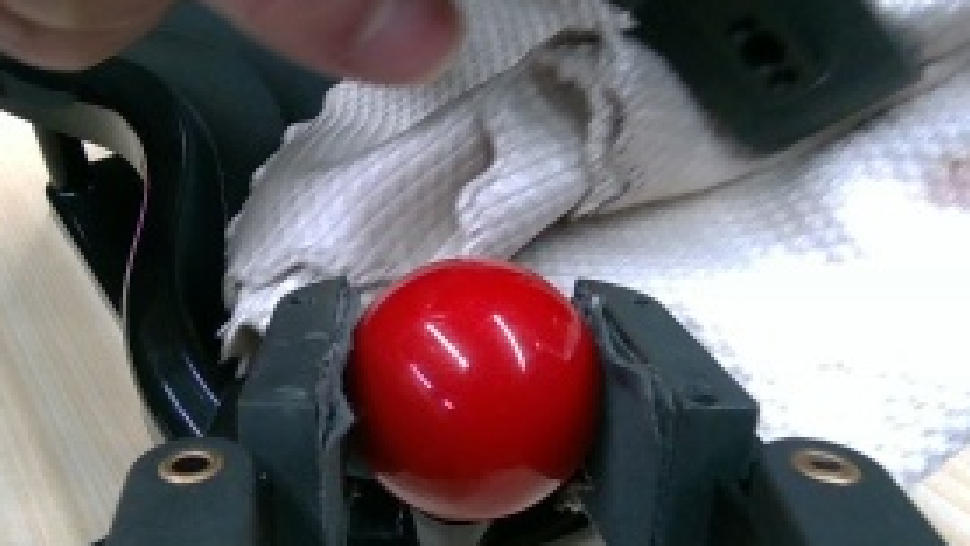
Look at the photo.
<question>the red ball knob how wide
(in centimeters) Return JSON.</question>
<answer>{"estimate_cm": 2.6}</answer>
<question>i need the depth for the red ball knob
(in centimeters) Return JSON.</question>
<answer>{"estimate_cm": 7.4}</answer>
